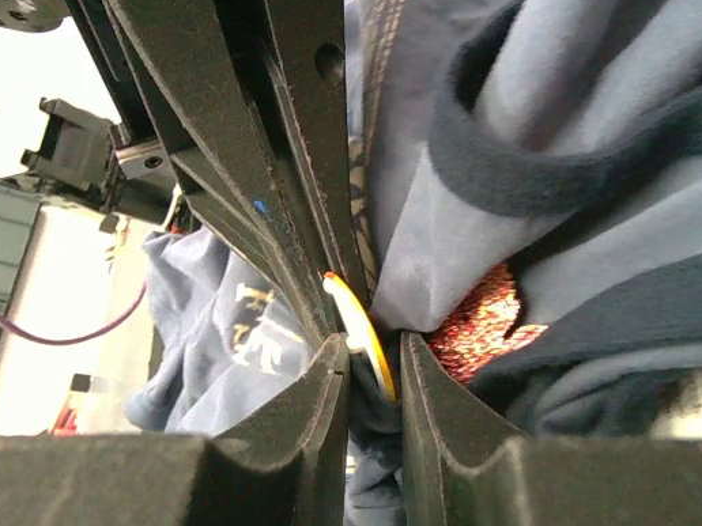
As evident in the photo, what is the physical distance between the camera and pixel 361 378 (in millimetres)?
136

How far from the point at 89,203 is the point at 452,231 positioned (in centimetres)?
43.9

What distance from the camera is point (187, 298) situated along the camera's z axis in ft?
1.268

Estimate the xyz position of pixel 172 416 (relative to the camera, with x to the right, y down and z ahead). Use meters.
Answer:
(-0.117, 0.101, 0.356)

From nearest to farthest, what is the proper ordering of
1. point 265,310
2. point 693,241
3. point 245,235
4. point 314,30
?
1. point 693,241
2. point 314,30
3. point 245,235
4. point 265,310

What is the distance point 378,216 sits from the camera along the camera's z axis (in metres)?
0.162

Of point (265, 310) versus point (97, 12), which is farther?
point (265, 310)

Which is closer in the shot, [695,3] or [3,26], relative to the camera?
[695,3]

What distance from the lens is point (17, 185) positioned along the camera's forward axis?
44.8 centimetres

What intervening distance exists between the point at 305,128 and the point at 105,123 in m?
0.408

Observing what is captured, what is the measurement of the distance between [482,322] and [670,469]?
0.326 ft

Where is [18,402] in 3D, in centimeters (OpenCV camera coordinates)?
(-125.9, 53.2, 207.3)

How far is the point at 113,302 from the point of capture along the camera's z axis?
33.61 inches

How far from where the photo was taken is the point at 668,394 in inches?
4.09

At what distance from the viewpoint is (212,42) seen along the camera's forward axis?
4.93 inches

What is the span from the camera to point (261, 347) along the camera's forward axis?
0.224 metres

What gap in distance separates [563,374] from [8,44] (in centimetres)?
48.7

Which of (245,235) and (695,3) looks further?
(245,235)

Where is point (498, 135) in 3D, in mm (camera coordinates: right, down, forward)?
(32, -28, 116)

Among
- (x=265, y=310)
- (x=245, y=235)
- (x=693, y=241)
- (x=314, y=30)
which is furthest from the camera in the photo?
(x=265, y=310)

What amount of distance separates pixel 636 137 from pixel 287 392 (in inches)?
3.30

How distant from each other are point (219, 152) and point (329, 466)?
0.089 meters

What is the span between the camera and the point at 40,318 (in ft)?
7.385
